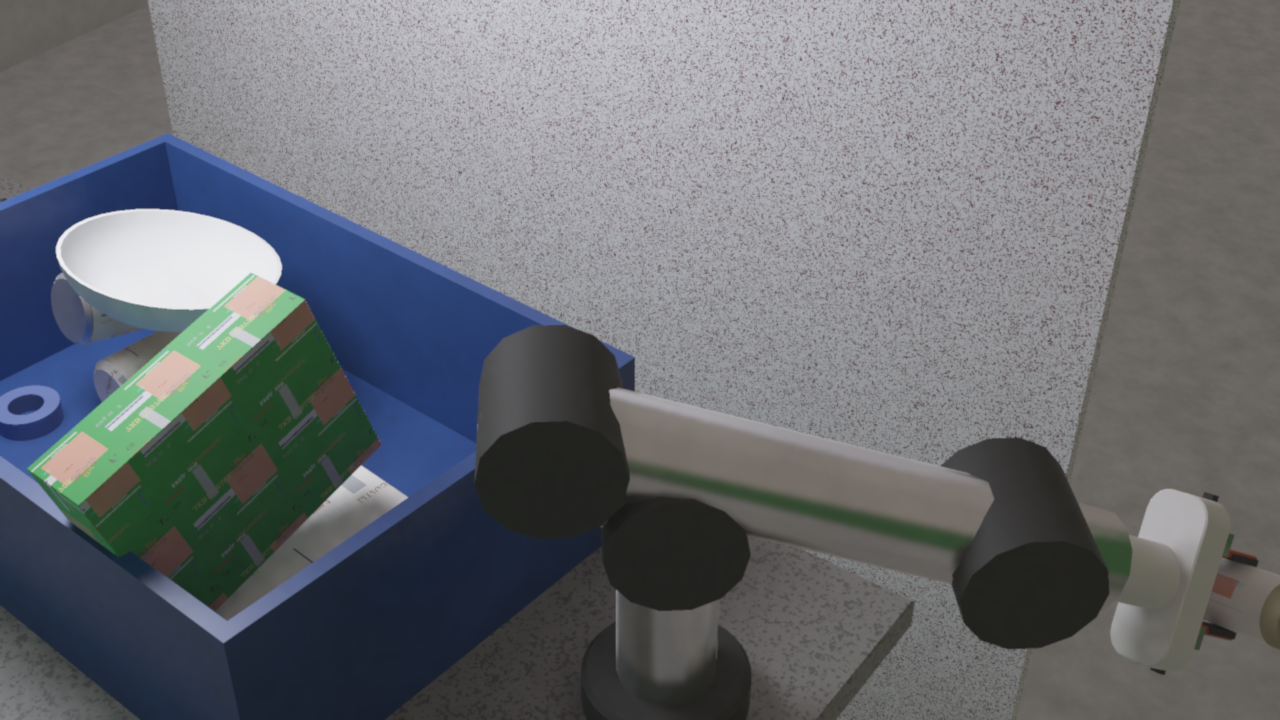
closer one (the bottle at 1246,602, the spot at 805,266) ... the bottle at 1246,602
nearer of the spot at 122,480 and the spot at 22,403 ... the spot at 122,480
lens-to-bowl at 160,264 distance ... 1.36 metres
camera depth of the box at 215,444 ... 1.01 metres
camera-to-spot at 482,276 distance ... 1.83 metres
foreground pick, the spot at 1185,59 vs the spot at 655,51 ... the spot at 655,51
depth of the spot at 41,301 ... 1.43 metres
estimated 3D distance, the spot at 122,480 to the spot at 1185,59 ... 3.97 metres
